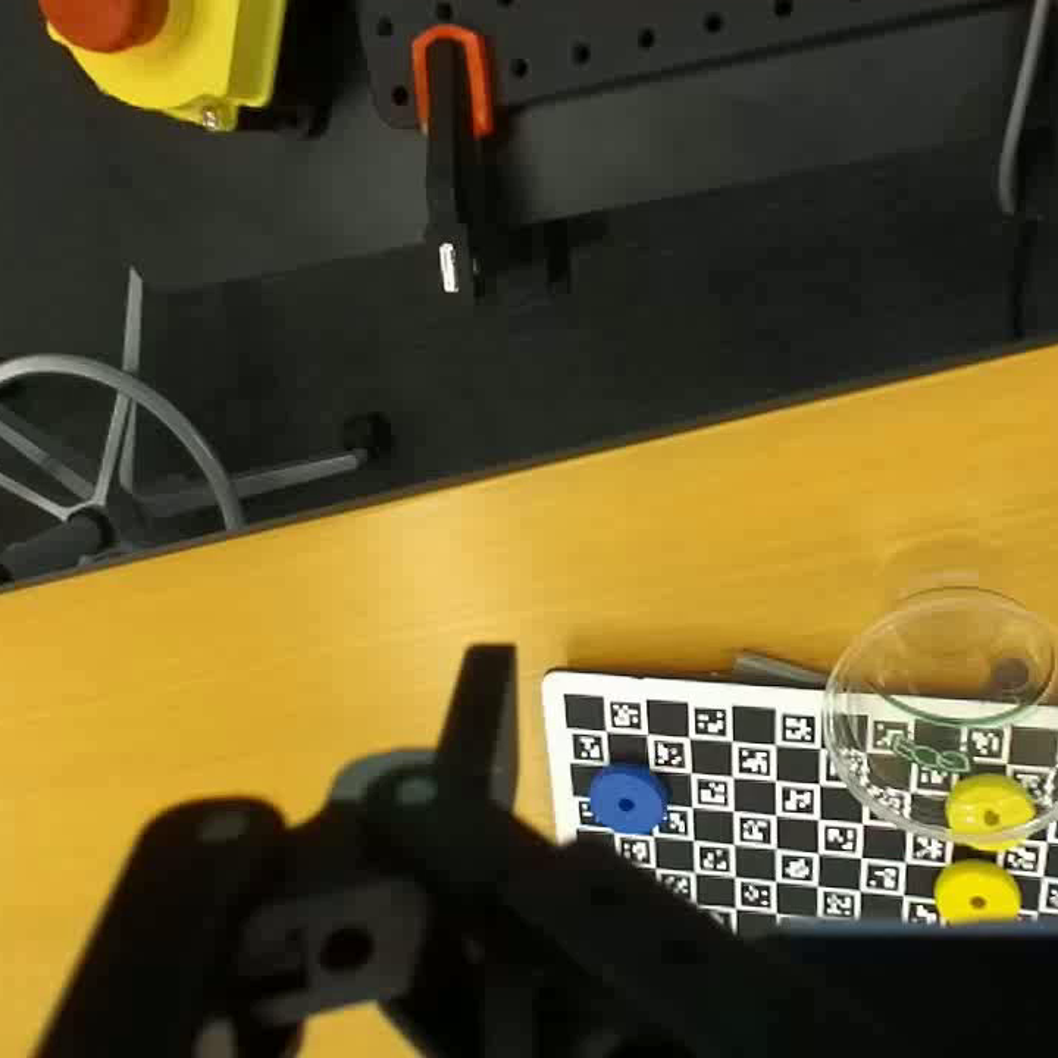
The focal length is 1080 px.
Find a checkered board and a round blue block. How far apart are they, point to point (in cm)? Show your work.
Checkered board: pixel (757, 822), depth ~ 51.4 cm
Round blue block: pixel (628, 801), depth ~ 52.1 cm
Difference across the image ~ 6.2 cm
Depth difference = 52.1 - 51.4 = 0.7 cm
Straight-line distance = sqrt(difference across the image**2 + depth difference**2) = sqrt(6.2**2 + 0.7**2) = 6.2 cm
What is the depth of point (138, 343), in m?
1.696
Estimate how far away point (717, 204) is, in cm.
149.9
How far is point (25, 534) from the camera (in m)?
1.856
